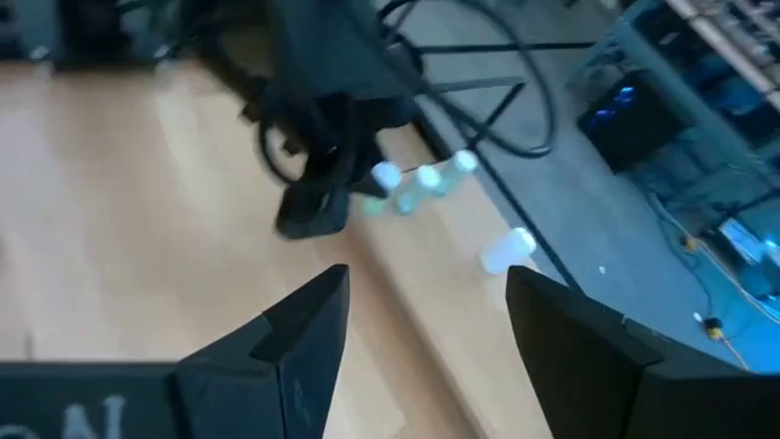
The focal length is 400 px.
sideways move needed to align with the white bottle located at <513, 249>? 12.0 cm right
How far must I translate sideways so my jaws align with the white cap located at <385, 172>? 1.5 cm left
what's the forward distance to the white bottle located at <513, 249> from the fingertips along the tool axis 28.6 cm
